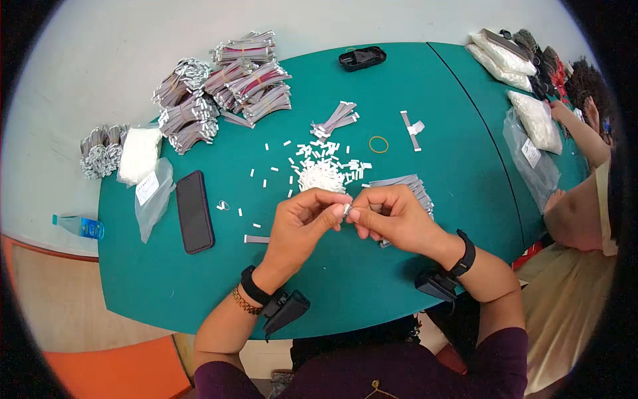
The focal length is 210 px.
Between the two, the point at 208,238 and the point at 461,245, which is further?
the point at 208,238

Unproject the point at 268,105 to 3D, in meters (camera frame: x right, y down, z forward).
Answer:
(-0.084, -0.173, 0.364)

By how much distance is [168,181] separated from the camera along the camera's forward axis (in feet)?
1.014

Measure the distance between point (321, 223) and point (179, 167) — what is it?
36.5cm

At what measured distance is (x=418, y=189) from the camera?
295 millimetres

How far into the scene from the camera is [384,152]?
0.337m

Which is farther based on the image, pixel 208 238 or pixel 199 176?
pixel 199 176

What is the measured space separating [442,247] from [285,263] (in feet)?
0.608

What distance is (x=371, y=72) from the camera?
0.377 m

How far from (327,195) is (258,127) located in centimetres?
24.1

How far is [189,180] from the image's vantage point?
37.3 cm

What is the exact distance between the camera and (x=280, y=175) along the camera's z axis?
35.2cm

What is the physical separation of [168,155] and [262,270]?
1.318 ft

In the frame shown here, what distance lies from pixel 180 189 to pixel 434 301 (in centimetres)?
52.8

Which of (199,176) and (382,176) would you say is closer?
(382,176)

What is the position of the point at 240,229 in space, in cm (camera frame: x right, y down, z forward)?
(-12.3, 6.2, 33.8)

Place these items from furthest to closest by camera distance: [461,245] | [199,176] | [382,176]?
[199,176] → [382,176] → [461,245]

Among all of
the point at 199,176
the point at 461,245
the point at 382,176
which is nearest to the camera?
the point at 461,245

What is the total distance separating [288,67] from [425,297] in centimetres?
55.6

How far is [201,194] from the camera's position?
1.183ft

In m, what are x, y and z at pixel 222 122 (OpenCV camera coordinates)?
(-0.200, -0.161, 0.408)

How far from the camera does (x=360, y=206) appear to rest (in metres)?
0.234

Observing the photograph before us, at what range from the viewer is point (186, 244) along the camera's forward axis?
340 mm
